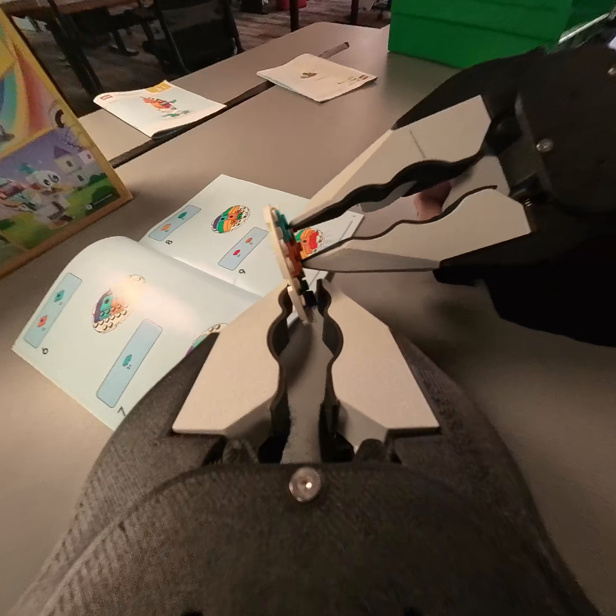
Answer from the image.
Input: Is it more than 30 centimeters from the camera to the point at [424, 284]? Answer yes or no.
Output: no
